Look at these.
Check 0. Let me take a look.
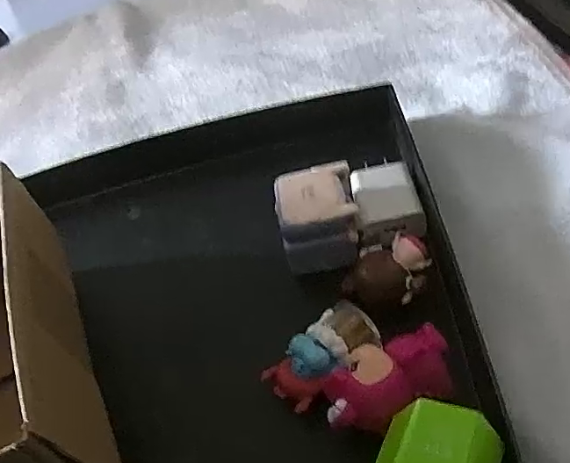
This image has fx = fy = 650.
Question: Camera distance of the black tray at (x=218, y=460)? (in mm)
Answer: About 286 mm.

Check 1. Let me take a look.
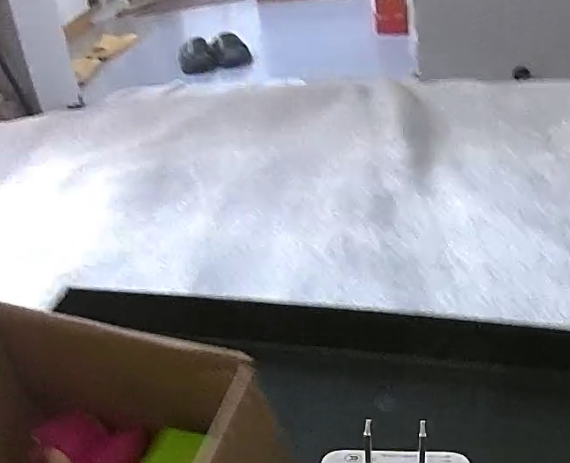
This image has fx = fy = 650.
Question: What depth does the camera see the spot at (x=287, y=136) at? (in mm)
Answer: About 606 mm.

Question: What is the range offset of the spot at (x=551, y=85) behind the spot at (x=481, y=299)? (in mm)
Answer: About 218 mm.

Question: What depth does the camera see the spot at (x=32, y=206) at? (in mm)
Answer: About 599 mm.

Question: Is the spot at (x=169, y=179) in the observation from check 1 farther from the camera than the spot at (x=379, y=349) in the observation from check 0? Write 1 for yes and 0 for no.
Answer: 1

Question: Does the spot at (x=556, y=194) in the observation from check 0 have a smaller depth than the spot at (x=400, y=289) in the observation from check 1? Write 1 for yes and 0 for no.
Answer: 1

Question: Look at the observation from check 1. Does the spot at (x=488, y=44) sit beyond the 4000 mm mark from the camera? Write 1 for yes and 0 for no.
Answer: 0

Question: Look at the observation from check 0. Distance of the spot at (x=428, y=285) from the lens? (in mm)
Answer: About 322 mm.

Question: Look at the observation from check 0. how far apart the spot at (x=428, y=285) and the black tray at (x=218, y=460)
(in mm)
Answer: About 134 mm.

